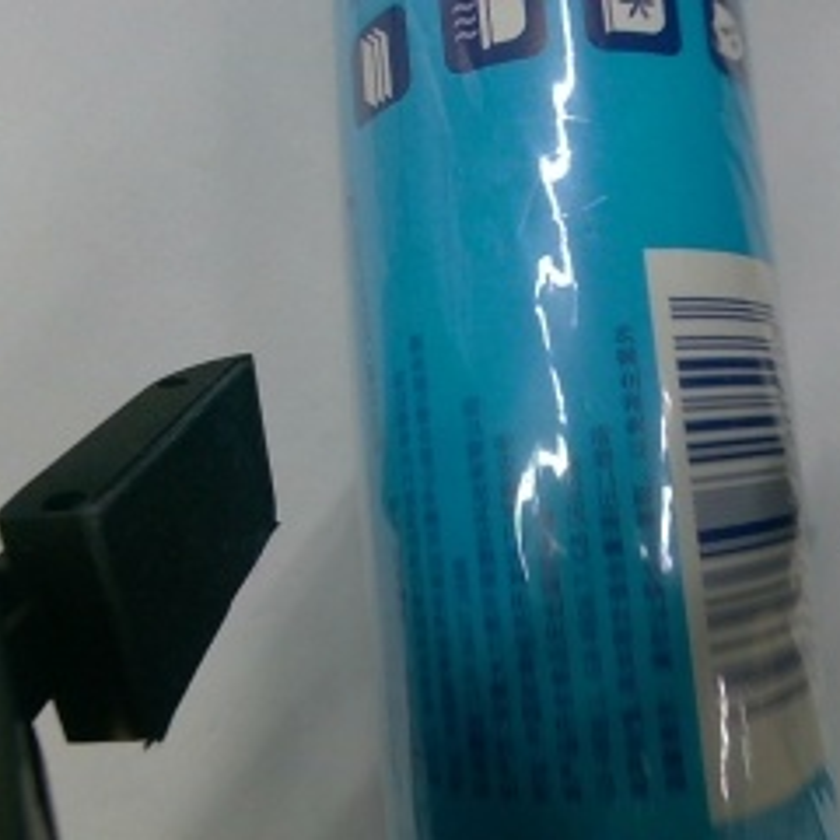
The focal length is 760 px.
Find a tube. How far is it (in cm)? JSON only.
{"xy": [579, 421], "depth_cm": 8.0}
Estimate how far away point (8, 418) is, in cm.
14.4
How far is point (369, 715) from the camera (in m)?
0.14
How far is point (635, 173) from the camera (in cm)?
8.4
